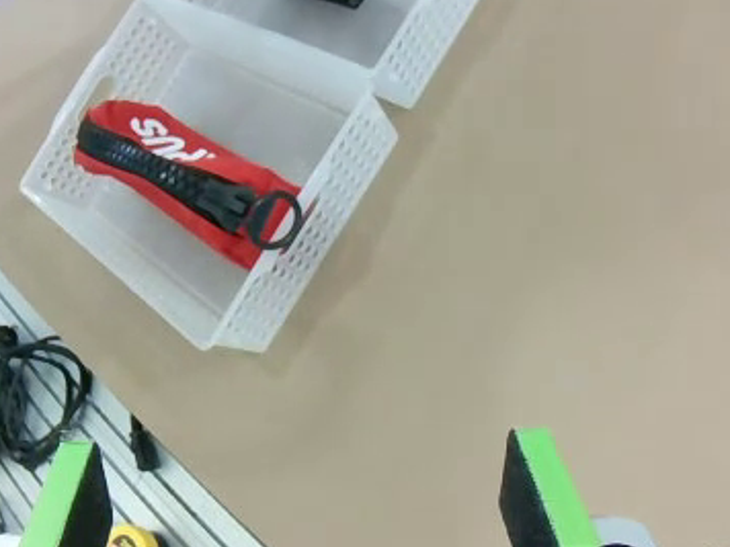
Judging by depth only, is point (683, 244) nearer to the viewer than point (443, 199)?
Yes
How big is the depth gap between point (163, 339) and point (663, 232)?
14.8 centimetres
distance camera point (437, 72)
55.0 centimetres
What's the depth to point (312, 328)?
53.5 centimetres
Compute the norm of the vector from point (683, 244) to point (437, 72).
22.7 centimetres
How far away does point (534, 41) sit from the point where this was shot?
52.1 centimetres
